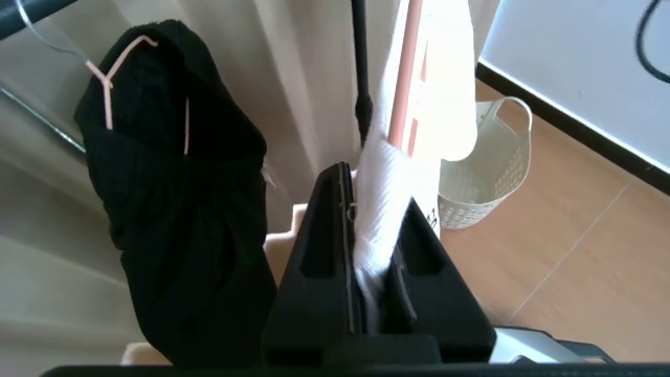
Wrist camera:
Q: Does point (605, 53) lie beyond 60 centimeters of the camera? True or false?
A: true
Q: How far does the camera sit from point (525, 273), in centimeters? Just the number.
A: 122.9
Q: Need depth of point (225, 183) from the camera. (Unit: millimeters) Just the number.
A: 371
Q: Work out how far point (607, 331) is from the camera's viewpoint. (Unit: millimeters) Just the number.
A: 1104
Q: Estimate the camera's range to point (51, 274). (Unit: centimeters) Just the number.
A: 72.7
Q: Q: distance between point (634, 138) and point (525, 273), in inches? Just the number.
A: 25.6
